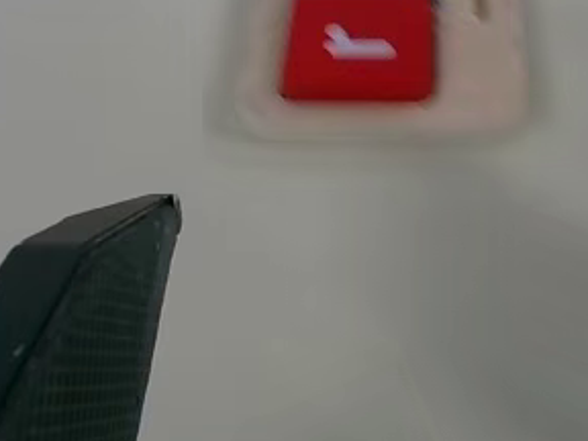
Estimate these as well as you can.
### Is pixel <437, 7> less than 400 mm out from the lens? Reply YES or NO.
YES.

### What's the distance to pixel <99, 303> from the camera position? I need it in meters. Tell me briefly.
Pixel <99, 303> appears at a camera distance of 0.078 m.

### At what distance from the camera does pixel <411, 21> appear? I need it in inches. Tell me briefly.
Pixel <411, 21> is at a depth of 6.9 in.

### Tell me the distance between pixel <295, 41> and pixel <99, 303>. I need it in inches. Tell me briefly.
Going straight from pixel <295, 41> to pixel <99, 303> covers 4.3 in.

